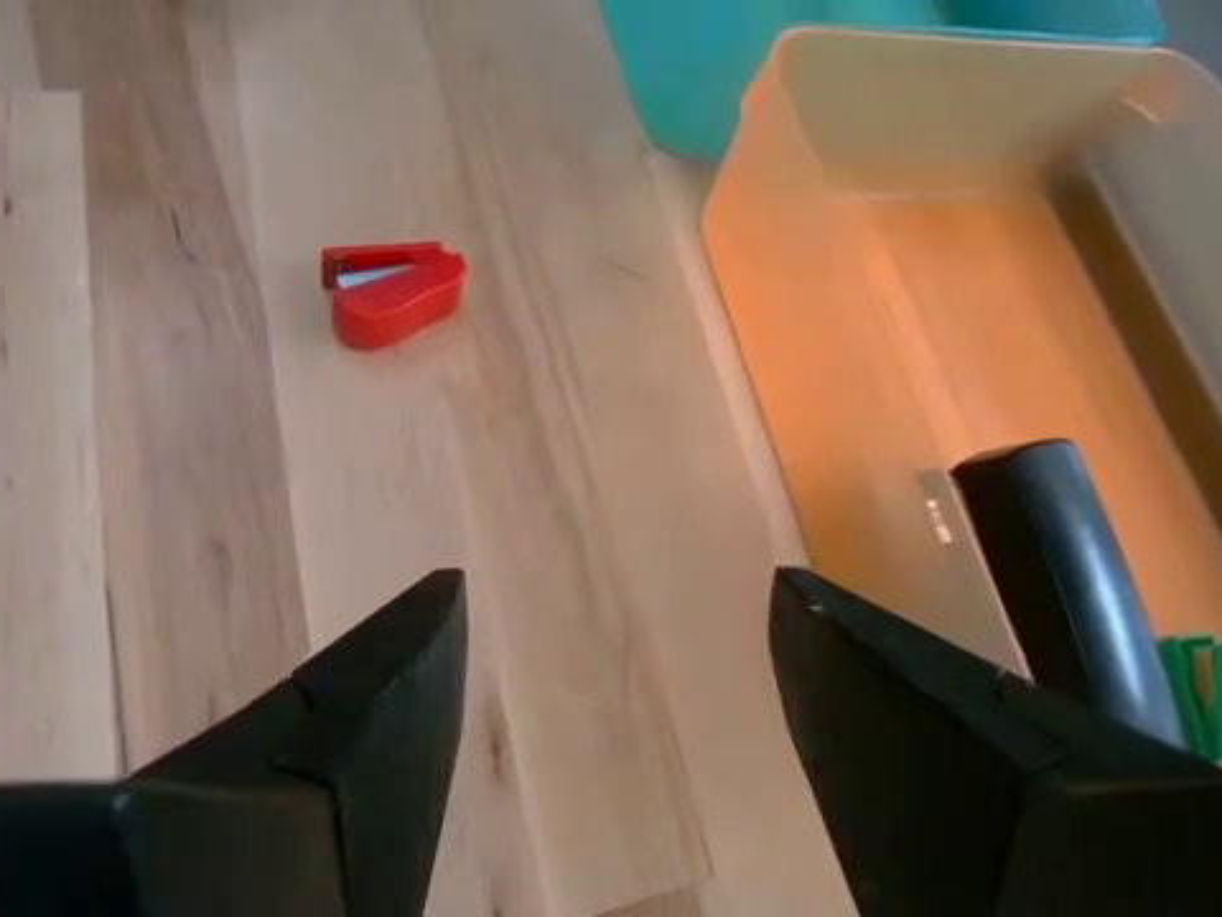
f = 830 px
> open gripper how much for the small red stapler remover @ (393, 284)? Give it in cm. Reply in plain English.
It measures about 3.5 cm.
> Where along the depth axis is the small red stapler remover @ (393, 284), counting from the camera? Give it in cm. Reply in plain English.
Roughly 22.5 cm.
